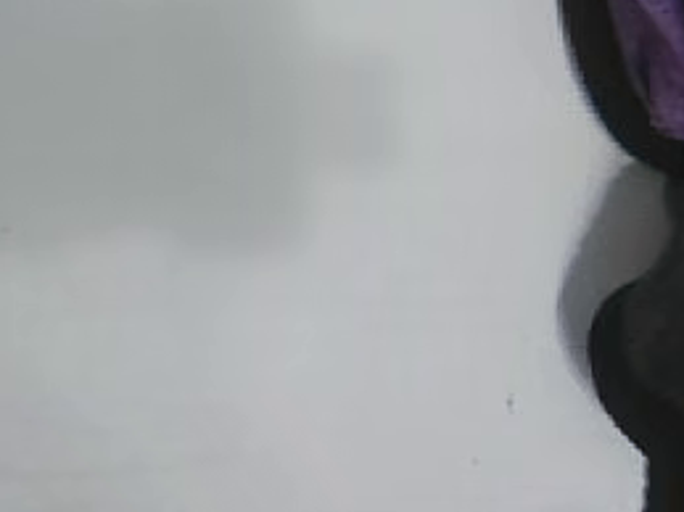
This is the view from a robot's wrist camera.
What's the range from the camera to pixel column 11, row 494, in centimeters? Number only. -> 27.8
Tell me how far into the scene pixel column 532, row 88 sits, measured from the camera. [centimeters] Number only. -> 25.6
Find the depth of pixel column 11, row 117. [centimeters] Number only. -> 26.8
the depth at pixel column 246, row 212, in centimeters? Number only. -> 26.5
